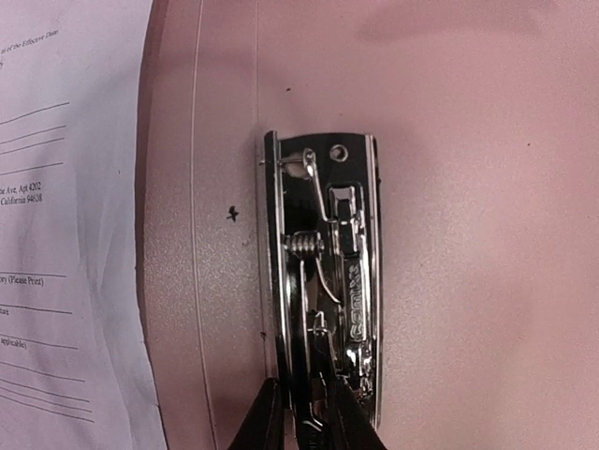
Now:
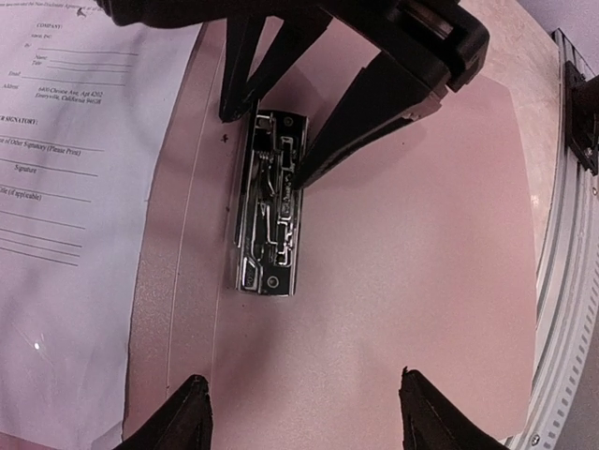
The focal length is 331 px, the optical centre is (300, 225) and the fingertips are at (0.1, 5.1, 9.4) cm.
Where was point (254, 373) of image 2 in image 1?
out of view
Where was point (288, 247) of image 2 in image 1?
[367, 373]
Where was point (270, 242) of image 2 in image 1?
[338, 374]
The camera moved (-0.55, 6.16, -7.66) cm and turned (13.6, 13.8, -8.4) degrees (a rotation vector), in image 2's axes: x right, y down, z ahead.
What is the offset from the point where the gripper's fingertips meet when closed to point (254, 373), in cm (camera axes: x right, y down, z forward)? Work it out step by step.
In image 1: out of view, so can't triangulate
Estimated depth ≈ 14.6 cm
Right of the camera ≈ -2.2 cm
Down from the camera ≈ 7.0 cm
Offset = (right, down, depth) - fingertips = (-2.2, 7.0, 14.6) - (0.1, 5.1, 9.4) = (-2.3, 1.9, 5.2) cm
Between the fingers? no
